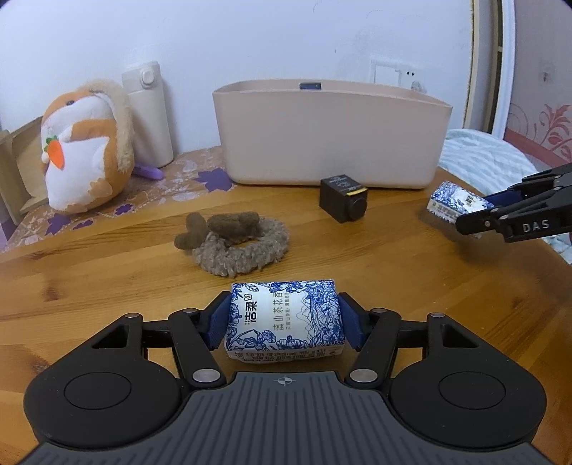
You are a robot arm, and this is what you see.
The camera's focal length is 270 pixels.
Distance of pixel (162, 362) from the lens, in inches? ~5.4 in
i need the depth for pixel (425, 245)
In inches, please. ~9.1 in
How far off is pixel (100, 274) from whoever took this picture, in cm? ~20.3 cm
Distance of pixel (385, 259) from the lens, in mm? ~218 mm
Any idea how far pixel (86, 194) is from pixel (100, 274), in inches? ~4.8 in
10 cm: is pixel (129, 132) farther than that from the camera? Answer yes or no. Yes
